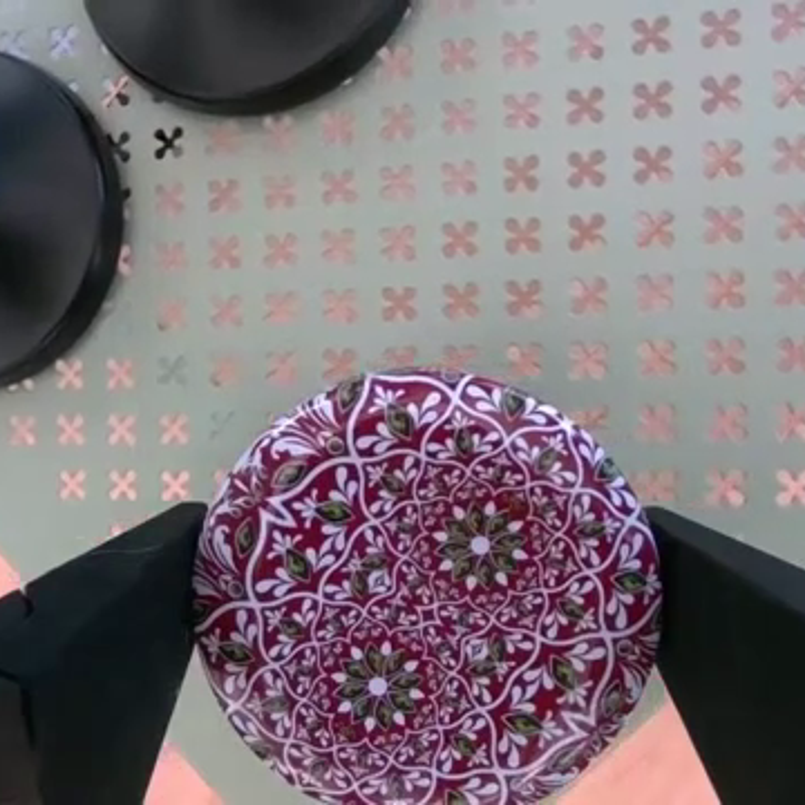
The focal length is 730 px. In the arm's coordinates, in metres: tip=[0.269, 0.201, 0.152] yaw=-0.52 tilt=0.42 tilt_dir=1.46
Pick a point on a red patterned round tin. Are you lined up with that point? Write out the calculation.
Red patterned round tin: pixel (425, 584)
Going straight down, the gripper lands at: (415, 536)
Gap right in the image ~ 0.003 m
Gap up in the image ~ -0.004 m
Image right, in the arm's axes = (cos(yaw), sin(yaw)) = (cos(-0.52), sin(-0.52)) = (0.868, -0.497)
Image up, in the arm's axes = (-sin(yaw), cos(yaw)) = (0.497, 0.868)
Move = gap right * image right + gap up * image up = 0.003 * (0.868, -0.497) + (-0.004) * (0.497, 0.868) = (0.001, -0.005) m
New position = tip + move = (0.269, 0.201) + (0.001, -0.005) = (0.270, 0.196) m
Length of the move = sqrt(0.001**2 + (-0.005)**2) = 0.005 m
Lined up (within 0.02 m)? 0.005 < 0.02, so yes
